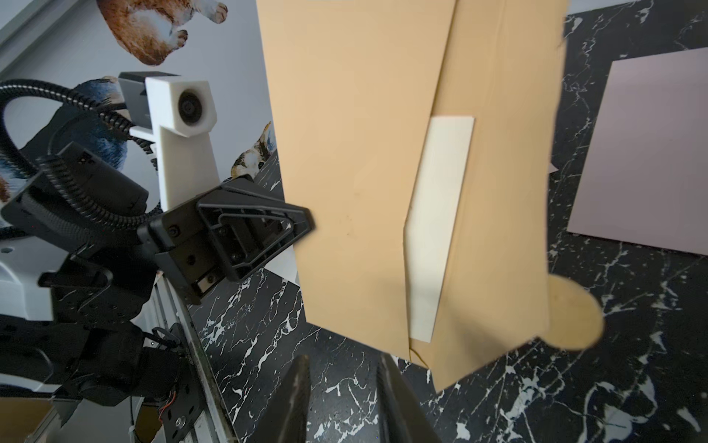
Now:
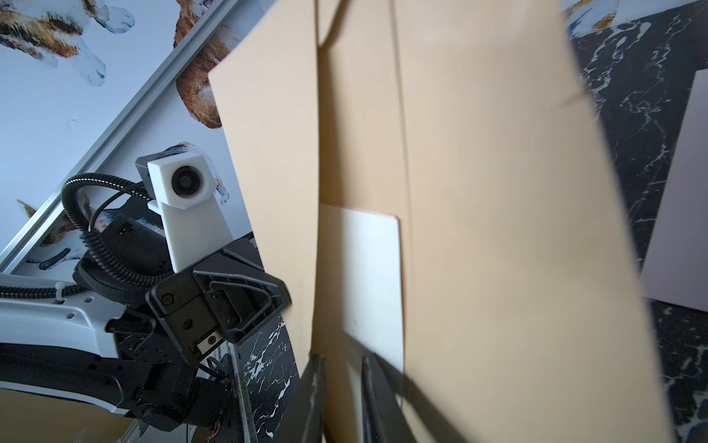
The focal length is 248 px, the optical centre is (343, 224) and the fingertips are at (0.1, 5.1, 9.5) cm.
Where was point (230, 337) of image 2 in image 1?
[233, 274]
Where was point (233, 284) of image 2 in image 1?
[248, 215]
